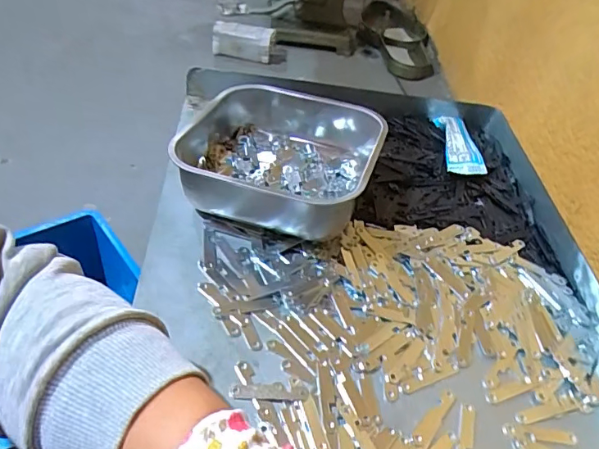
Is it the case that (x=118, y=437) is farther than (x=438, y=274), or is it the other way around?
(x=438, y=274)

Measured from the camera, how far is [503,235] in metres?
0.495

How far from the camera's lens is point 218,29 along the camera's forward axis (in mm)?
2197

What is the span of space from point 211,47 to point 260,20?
43.4 cm

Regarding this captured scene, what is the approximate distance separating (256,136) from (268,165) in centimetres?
5.2

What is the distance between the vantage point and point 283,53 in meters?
2.431

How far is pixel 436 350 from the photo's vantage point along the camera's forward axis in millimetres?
390

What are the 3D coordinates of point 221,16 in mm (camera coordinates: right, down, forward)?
(-352, -938, 2240)

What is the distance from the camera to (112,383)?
256mm

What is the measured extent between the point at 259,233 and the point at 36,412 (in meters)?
0.235

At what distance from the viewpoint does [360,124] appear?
0.520m

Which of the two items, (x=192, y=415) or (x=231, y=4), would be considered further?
(x=231, y=4)

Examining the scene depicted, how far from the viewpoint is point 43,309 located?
0.285 m

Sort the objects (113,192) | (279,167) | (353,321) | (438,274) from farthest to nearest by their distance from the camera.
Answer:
(113,192) → (279,167) → (438,274) → (353,321)

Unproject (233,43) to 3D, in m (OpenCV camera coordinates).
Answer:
(-0.287, -0.792, 2.173)

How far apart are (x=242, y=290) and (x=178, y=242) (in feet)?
0.255

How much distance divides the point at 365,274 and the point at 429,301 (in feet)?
0.195

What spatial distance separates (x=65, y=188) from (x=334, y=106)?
147.1 centimetres

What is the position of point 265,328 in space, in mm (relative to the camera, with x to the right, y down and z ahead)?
(-26, 80, 384)

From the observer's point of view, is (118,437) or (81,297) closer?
(118,437)

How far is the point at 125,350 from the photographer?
0.272 m

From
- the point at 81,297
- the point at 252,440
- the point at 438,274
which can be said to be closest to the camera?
the point at 252,440

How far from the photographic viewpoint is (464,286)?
0.445m
